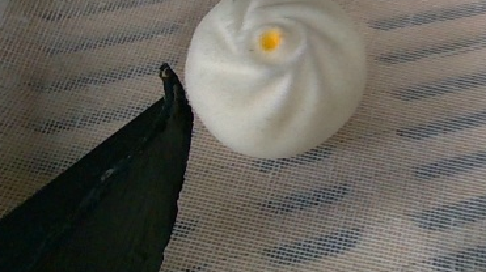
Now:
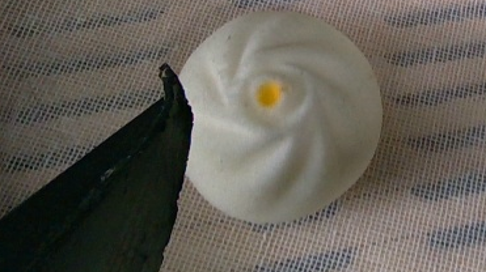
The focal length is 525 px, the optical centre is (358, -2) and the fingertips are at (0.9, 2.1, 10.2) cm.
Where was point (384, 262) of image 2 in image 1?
[376, 191]
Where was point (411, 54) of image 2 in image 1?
[391, 19]
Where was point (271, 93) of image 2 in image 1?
[272, 39]
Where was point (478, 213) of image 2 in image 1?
[456, 148]
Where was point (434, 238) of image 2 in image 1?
[418, 170]
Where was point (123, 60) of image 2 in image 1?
[140, 36]
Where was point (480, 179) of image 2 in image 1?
[455, 120]
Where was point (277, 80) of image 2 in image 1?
[276, 28]
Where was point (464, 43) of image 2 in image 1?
[436, 9]
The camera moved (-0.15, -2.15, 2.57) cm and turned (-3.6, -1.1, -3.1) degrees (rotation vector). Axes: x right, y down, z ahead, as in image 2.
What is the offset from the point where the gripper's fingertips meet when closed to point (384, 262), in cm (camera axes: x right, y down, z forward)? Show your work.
Match in image 1: (376, 191)
Lens distortion: small
Without the rotation = (376, 191) rotated by (3.6, 1.1, 3.1) degrees = (376, 155)
Disparity in y = 155 - 262 = -107 px
Pixels from centre = 155 - (-2) = 157 px
Depth = (focal length × move down - pixels from centre × move ahead) / disparity = (525 × (-2.15) - 157 × 2.57) / (-107) = (-1128.75 - 403.49) / (-107) = -1532.24 / (-107) = 14.3 cm
Right of the camera = (x - centre x) × depth / focal length = (384 - 358) × 14.3 / 525 = 0.7 cm
Down from the camera = (y - centre y) × depth / focal length = (262 - (-2)) × 14.3 / 525 = 7.2 cm
Offset = (right, down, depth) - fingertips = (0.7, 7.2, 14.3) - (0.9, 2.1, 10.2) = (-0.2, 5.1, 4.1) cm
If I closed now, would that point be between the fingertips? no
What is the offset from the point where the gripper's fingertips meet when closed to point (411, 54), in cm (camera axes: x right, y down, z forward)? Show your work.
Match in image 1: (391, 19)
Lens distortion: small
Without the rotation = (391, 19) rotated by (3.6, 1.1, 3.1) degrees = (401, -12)
Disparity in y = -12 - 54 = -66 px
Pixels from centre = -12 - (-2) = -10 px
Depth = (focal length × move down - pixels from centre × move ahead) / disparity = (525 × (-2.15) - (-10) × 2.57) / (-66) = (-1128.75 - (-25.7)) / (-66) = -1103.05 / (-66) = 16.7 cm
Right of the camera = (x - centre x) × depth / focal length = (411 - 358) × 16.7 / 525 = 1.7 cm
Down from the camera = (y - centre y) × depth / focal length = (54 - (-2)) × 16.7 / 525 = 1.8 cm
Offset = (right, down, depth) - fingertips = (1.7, 1.8, 16.7) - (0.9, 2.1, 10.2) = (0.8, -0.3, 6.5) cm
If I closed now, would that point be between the fingertips? no
